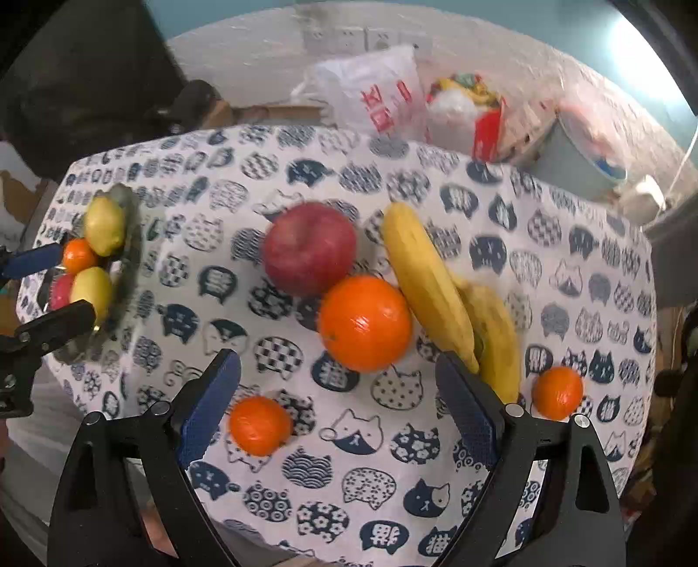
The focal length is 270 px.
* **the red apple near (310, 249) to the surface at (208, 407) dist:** 11.7 cm
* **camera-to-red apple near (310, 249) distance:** 17.2 cm
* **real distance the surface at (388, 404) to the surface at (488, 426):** 14.7 cm
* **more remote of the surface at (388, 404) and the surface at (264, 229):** the surface at (264, 229)
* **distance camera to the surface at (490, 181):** 22.1 cm
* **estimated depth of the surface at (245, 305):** 22.5 cm
